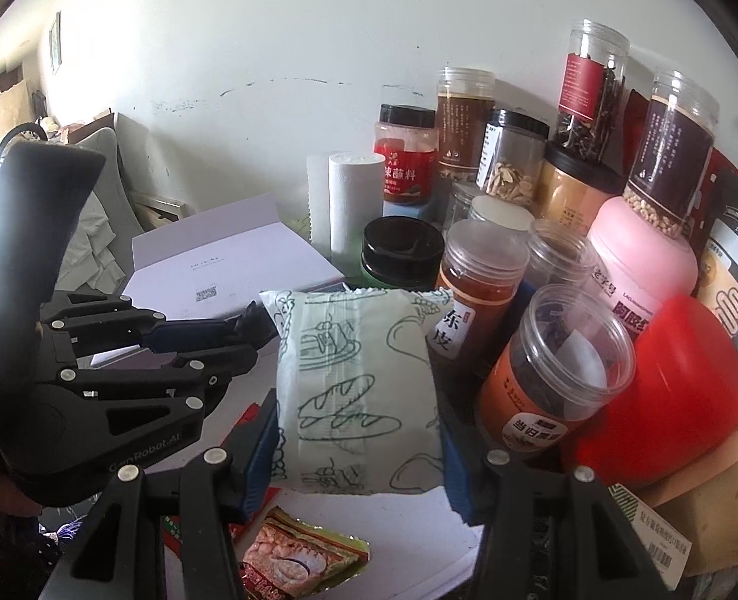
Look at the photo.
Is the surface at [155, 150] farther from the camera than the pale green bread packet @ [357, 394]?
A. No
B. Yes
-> B. Yes
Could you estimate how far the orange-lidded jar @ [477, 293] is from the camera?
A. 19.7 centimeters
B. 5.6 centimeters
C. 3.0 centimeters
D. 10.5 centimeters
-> A. 19.7 centimeters
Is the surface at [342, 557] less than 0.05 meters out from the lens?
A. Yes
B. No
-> B. No
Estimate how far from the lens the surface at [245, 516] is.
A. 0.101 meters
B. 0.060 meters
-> B. 0.060 meters
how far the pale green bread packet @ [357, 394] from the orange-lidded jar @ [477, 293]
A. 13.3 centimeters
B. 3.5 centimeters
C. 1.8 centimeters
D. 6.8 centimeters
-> A. 13.3 centimeters
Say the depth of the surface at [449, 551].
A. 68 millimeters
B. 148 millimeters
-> B. 148 millimeters
